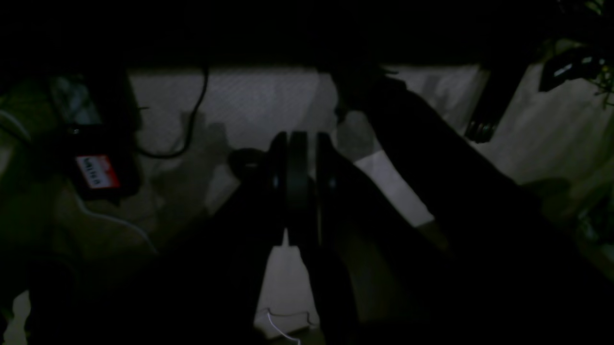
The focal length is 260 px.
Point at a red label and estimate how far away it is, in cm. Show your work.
Location: (97, 173)
Edge pixels: (90, 155), (105, 188)
Apparent size = √((105 − 90)² + (188 − 155)²) = 36 px
Actual size ≈ 5.5 cm
Depth = focal length × actual size / apparent size = 260 × 5.5 / 36 = 39.7 cm
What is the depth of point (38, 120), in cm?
34.4
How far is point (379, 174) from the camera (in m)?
0.579
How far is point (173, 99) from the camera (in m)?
0.391
